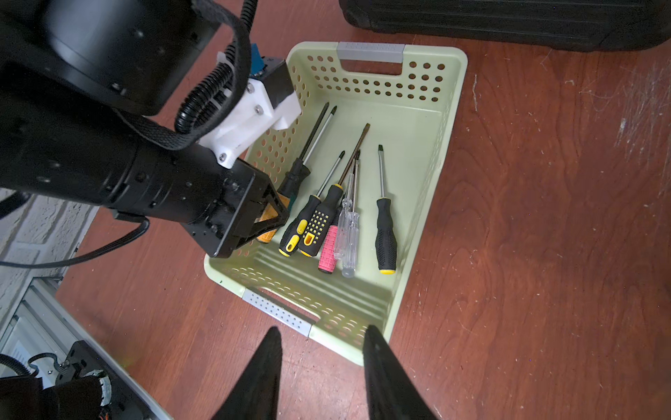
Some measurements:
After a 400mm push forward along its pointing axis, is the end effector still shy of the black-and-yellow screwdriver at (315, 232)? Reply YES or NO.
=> NO
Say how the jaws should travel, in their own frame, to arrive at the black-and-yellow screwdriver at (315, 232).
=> left by 16mm, down by 72mm, forward by 191mm
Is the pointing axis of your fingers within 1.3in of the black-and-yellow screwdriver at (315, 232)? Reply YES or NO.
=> NO
